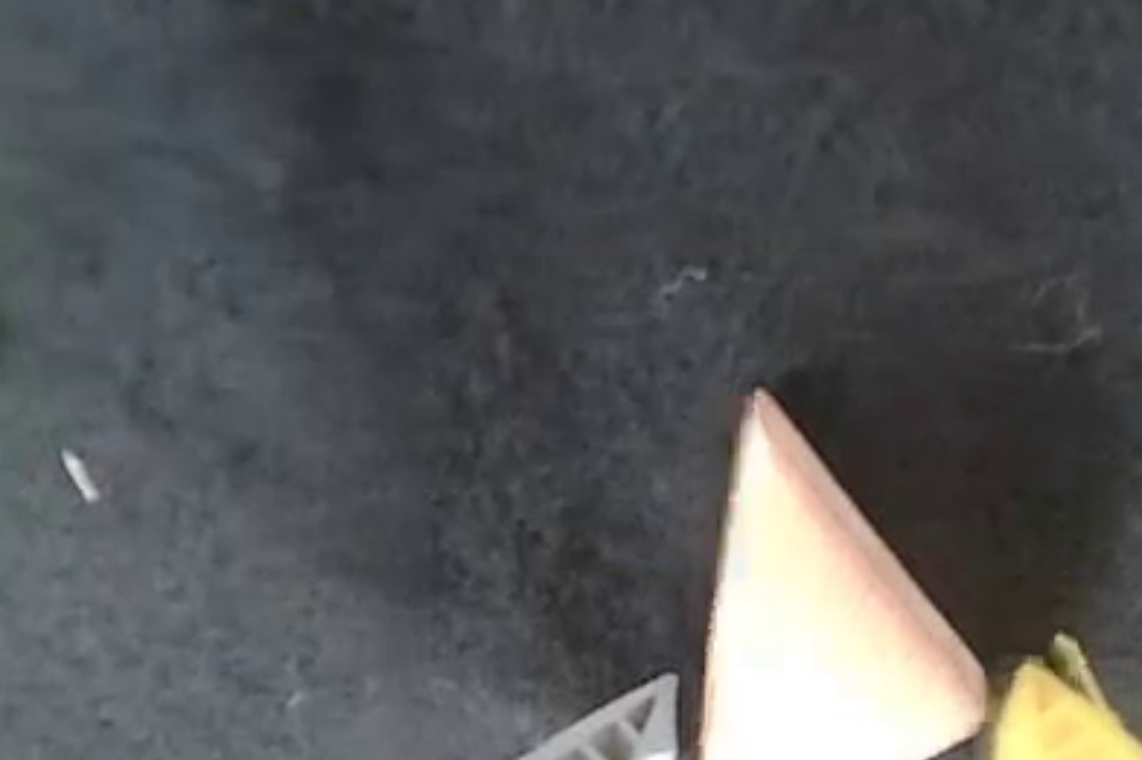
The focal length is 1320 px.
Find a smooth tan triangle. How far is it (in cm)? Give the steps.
Pixel: (846, 682)
Edge pixels: (713, 631), (968, 649)
Apparent span = √((968 - 713)² + (649 - 631)²) = 256 px
Real span ≈ 2.2 cm
Distance = focal length × real span / apparent span = 1320 × 2.2 / 256 = 11.3 cm
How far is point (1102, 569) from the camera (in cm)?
11.2
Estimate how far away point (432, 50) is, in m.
0.096
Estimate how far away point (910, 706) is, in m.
0.112
